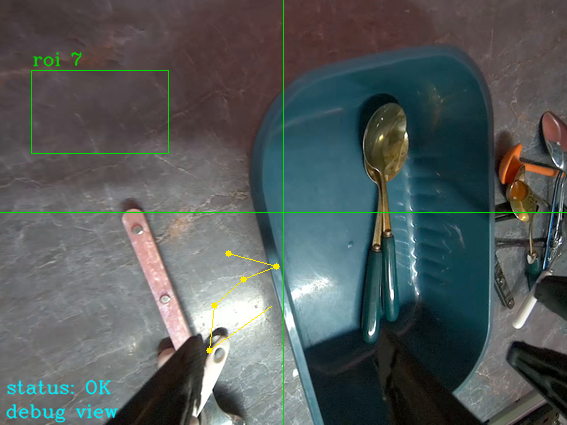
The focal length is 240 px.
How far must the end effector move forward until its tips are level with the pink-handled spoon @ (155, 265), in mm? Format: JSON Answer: {"result_mm": 58}
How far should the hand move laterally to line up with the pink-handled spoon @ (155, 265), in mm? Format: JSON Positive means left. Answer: {"left_mm": 86}
